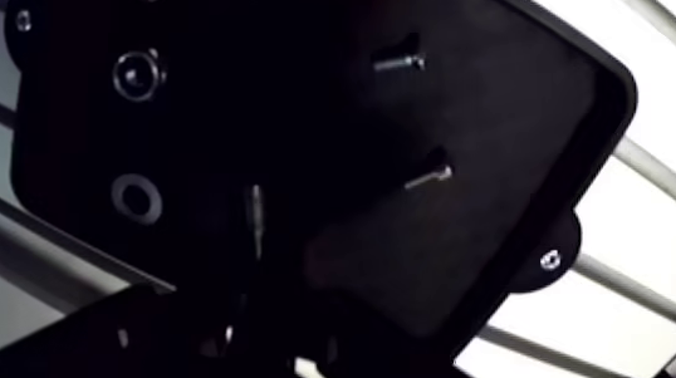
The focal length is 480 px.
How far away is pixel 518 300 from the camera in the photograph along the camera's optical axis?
19.3 cm

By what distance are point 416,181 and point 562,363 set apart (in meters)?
0.134

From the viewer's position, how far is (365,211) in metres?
0.175

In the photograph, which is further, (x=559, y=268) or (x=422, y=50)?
(x=559, y=268)

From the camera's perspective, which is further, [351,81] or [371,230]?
[371,230]

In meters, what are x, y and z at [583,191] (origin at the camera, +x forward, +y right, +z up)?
(0.148, 0.083, 0.000)

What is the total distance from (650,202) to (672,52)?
6.2cm

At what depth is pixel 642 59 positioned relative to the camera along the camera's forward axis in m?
0.144

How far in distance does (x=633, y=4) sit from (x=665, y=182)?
0.076m

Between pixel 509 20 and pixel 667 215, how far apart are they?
0.361ft

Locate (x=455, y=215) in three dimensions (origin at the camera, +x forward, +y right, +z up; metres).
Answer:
(0.173, 0.043, -0.010)

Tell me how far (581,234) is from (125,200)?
0.179m

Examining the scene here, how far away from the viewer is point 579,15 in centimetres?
14.0

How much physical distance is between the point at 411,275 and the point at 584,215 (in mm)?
74

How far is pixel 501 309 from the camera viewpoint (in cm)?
19.6

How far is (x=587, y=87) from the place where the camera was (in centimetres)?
14.8

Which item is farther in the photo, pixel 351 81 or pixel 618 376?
pixel 618 376

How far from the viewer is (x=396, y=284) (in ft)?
0.619

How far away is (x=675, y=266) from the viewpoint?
0.586 feet

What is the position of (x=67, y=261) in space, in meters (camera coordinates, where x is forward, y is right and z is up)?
(0.208, -0.133, -0.035)

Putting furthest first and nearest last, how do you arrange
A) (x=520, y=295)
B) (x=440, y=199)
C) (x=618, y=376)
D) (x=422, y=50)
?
(x=618, y=376) → (x=520, y=295) → (x=440, y=199) → (x=422, y=50)

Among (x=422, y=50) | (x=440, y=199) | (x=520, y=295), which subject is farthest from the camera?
(x=520, y=295)

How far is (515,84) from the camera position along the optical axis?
0.494ft
